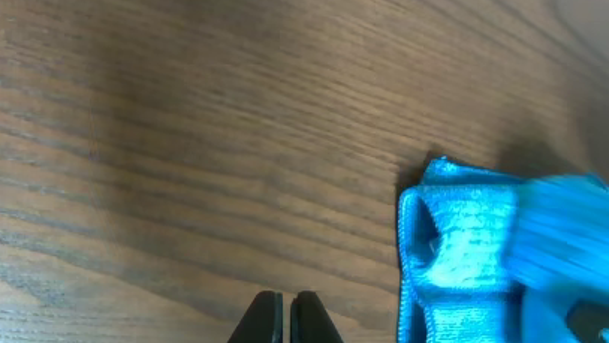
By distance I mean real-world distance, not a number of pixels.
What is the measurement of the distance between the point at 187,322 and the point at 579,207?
0.674ft

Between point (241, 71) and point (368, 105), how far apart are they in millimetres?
79

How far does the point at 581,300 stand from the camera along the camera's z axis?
24.5 cm

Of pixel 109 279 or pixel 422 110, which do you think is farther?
pixel 422 110

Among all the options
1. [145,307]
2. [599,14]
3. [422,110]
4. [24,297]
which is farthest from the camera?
[599,14]

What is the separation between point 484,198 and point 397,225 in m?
0.050

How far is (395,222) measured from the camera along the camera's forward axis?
28.8cm

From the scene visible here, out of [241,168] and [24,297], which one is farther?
[241,168]

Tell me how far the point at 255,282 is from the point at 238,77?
10.4 centimetres

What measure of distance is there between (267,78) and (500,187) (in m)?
0.147

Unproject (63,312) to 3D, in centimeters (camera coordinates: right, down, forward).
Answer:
(-10.3, 6.0, 20.6)

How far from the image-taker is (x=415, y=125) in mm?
298

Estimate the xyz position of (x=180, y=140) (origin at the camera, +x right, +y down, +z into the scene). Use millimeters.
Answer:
(-60, -15, 232)

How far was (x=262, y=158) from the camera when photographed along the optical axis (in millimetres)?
251

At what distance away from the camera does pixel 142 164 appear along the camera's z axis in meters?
0.223

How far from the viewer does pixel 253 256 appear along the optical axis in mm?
247

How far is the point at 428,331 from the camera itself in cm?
27.0

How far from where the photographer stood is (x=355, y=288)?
273mm

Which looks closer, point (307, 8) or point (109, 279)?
point (109, 279)

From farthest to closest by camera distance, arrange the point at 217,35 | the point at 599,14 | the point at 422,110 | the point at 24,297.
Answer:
the point at 599,14
the point at 422,110
the point at 217,35
the point at 24,297

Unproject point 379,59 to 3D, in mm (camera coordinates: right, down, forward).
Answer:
(44, -67, 287)

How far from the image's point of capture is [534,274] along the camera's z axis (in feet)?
0.863

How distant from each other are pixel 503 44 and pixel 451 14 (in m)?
0.049
